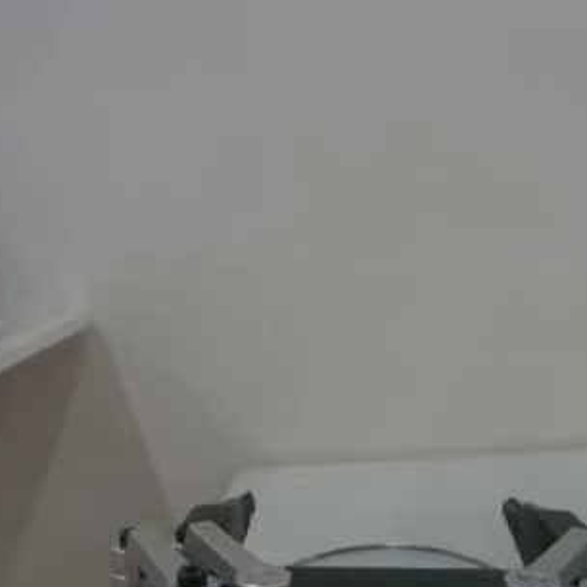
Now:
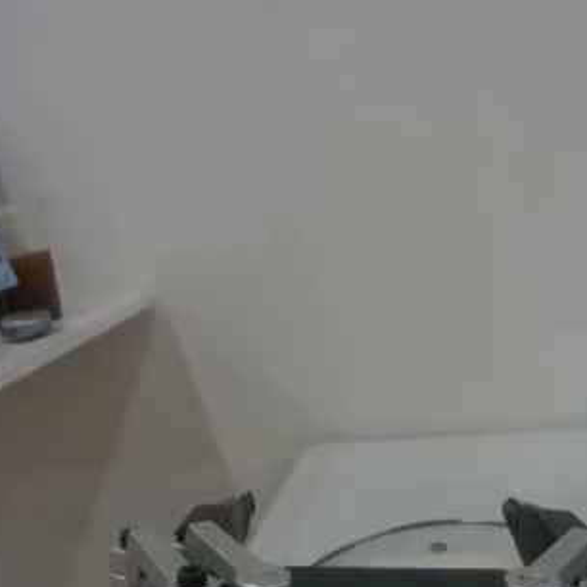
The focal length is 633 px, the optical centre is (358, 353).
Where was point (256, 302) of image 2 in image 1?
[193, 325]
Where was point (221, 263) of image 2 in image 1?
[158, 286]
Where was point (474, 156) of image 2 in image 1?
[408, 190]
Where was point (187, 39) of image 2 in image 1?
[127, 64]
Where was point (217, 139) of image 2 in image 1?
[156, 163]
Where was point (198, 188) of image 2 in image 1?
[136, 212]
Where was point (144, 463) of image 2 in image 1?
[77, 485]
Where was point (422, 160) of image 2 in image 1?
[358, 192]
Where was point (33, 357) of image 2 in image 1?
out of view
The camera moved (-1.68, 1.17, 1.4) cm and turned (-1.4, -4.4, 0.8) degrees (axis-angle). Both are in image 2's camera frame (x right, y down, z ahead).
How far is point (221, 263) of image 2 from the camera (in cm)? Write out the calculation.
In image 1: (158, 286)
Lens distortion: small
With the camera's turn undone = (158, 286) rotated by (1.4, 4.4, -0.8) degrees = (209, 274)
Parallax in x = 209 - 221 = -12 px
Pixels from centre = 209 - 358 = -149 px
Depth = (focal length × move right - pixels from centre × move ahead) / parallax = (633 × (-1.68) - (-149) × 1.4) / (-12) = (-1063.44 - (-208.6)) / (-12) = -854.84 / (-12) = 71.2 cm
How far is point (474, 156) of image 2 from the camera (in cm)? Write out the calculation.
In image 1: (408, 190)
Lens distortion: small
With the camera's turn undone = (408, 190) rotated by (1.4, 4.4, -0.8) degrees = (455, 171)
Parallax in x = 455 - 474 = -19 px
Pixels from centre = 455 - 358 = 97 px
Depth = (focal length × move right - pixels from centre × move ahead) / parallax = (633 × (-1.68) - 97 × 1.4) / (-19) = (-1063.44 - 135.8) / (-19) = -1199.24 / (-19) = 63.1 cm
